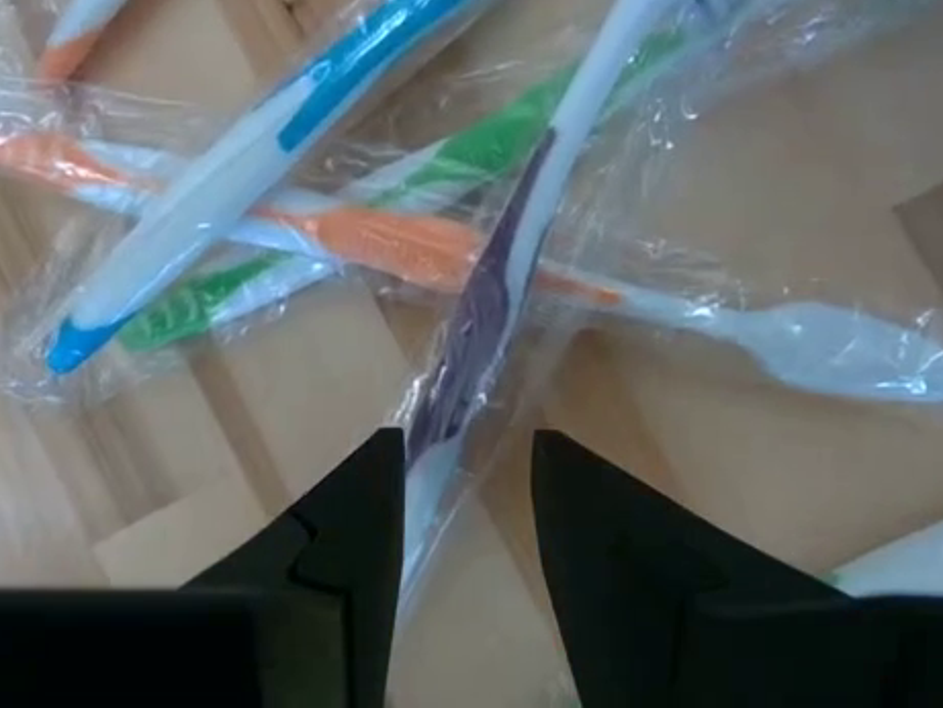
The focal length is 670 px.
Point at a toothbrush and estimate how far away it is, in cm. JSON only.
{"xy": [193, 213], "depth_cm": 12.2}
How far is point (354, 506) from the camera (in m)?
0.075
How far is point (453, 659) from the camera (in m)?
0.135
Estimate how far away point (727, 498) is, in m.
0.122
